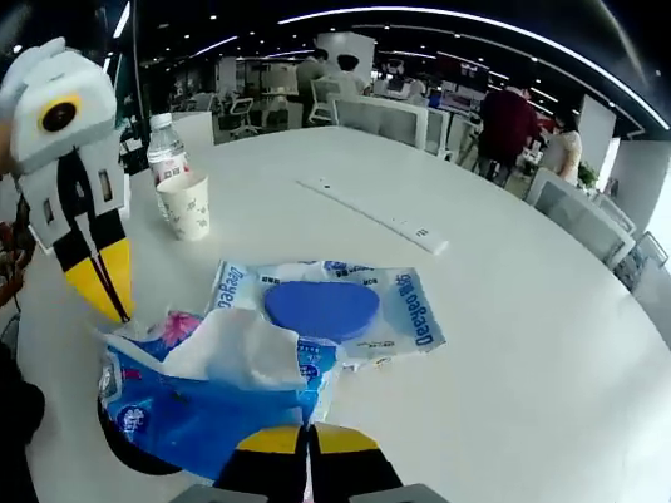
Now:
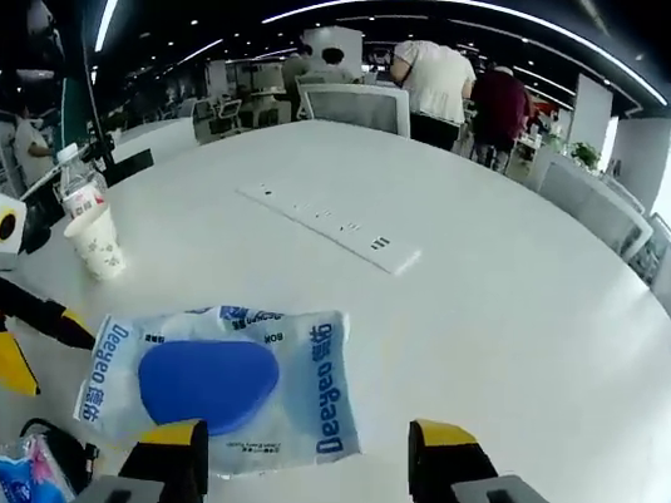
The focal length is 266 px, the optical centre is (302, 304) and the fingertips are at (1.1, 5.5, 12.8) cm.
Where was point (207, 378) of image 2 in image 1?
[329, 304]
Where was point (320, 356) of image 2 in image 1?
[406, 292]
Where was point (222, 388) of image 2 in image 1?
[343, 310]
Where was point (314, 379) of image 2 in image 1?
[404, 305]
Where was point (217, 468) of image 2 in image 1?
[354, 359]
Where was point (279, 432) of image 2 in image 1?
[389, 335]
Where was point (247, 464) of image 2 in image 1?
[375, 354]
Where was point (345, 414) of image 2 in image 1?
[432, 321]
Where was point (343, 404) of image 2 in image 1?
[429, 315]
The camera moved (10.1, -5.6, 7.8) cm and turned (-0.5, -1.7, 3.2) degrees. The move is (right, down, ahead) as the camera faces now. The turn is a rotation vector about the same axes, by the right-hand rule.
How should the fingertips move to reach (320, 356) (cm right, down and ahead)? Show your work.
In image 1: (406, 292)
Lens distortion: too large to triangulate
Depth by eye: about 17.5 cm
Right of the camera = (x - centre x) * depth / focal length = (320 - 302) * 17.5 / 266 = 1.2 cm
Down from the camera = (y - centre y) * depth / focal length = (356 - 304) * 17.5 / 266 = 3.4 cm
From the fingertips = (right, down, depth) - fingertips = (1.2, 3.4, 17.5) - (1.1, 5.5, 12.8) = (0.1, -2.1, 4.7) cm
If I closed now, would that point be between the fingertips? no
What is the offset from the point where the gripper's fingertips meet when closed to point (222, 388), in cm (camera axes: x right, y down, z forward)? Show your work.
In image 1: (343, 310)
Lens distortion: small
Without the rotation = (343, 310) rotated by (0.5, 1.7, -3.2) degrees = (351, 305)
Shift in x = 351 - 222 = 129 px
Pixels from centre = 351 - 302 = 49 px
Depth = (focal length * move right - pixels from centre * move ahead) / shift = (266 * 10.1 - 49 * 7.8) / 129 = (2686.6 - 382.2) / 129 = 2304.4 / 129 = 17.9 cm
Right of the camera: about -5.8 cm
Down from the camera: about 6.1 cm
From the fingertips = (right, down, depth) - fingertips = (-5.8, 6.1, 17.9) - (1.1, 5.5, 12.8) = (-6.9, 0.6, 5.1) cm
If I closed now, would that point be between the fingertips? no
